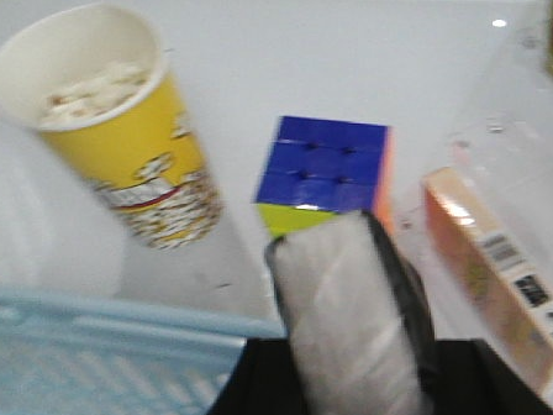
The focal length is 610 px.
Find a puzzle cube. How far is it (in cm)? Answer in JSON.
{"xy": [328, 167], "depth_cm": 44.9}
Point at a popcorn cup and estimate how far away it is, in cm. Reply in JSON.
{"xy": [133, 150], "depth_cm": 40.9}
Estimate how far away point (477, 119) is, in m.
0.586
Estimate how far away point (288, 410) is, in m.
0.099
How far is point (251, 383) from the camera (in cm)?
10.6
